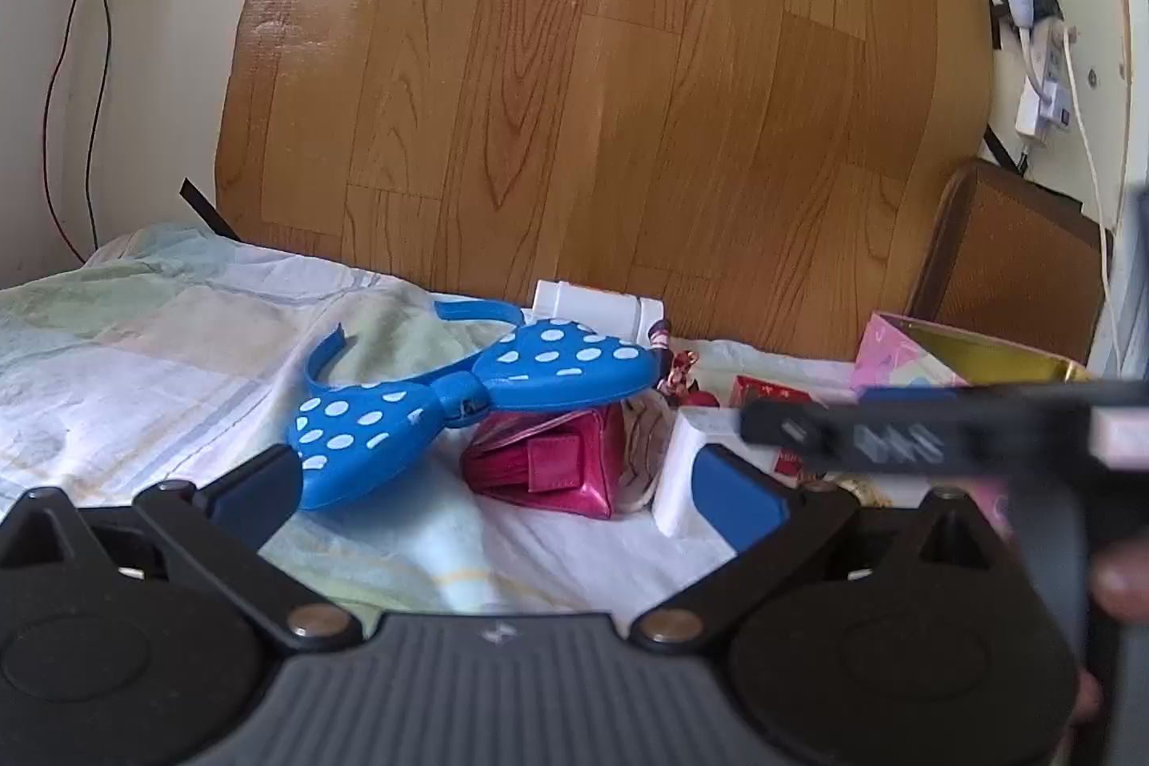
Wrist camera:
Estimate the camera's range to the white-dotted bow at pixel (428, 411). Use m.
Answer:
0.234 metres
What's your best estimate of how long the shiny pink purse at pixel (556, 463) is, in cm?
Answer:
7.3 centimetres
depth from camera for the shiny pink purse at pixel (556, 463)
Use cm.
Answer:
25.3 centimetres
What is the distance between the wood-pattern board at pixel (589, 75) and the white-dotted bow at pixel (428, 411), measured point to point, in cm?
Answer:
35.6 centimetres
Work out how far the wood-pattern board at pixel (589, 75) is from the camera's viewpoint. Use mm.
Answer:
475 millimetres
